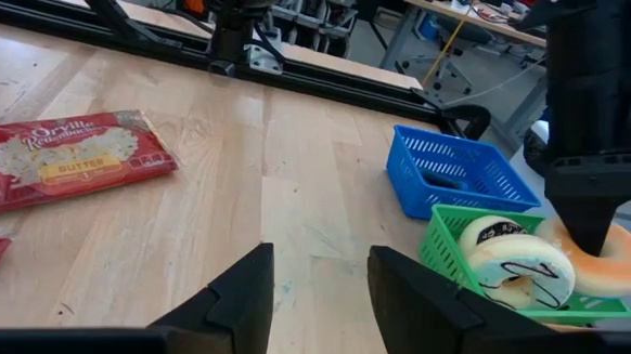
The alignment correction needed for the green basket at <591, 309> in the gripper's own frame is 24.9cm to the right and 13.7cm down.
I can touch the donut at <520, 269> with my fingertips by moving 17.2cm to the right, 9.2cm down and 13.9cm forward.
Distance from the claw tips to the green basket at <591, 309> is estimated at 32.0cm.
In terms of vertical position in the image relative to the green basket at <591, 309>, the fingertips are further up.
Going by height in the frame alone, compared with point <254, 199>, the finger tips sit lower.
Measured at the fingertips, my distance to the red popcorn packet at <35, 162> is 28.6cm.
